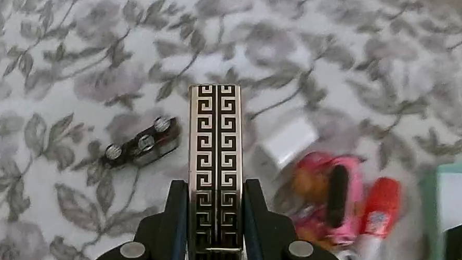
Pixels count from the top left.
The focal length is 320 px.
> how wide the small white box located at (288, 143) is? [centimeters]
Probably around 2.5 cm.
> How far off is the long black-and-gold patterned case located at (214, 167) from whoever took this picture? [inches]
Close to 4.2 in.
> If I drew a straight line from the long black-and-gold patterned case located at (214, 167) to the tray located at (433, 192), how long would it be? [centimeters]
roughly 22.0 cm
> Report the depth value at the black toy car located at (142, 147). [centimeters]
The camera is 24.4 cm from the black toy car located at (142, 147).
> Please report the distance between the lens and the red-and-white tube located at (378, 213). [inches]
I'd say 8.5 in.
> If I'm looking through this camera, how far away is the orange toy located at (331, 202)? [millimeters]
Looks like 202 mm.
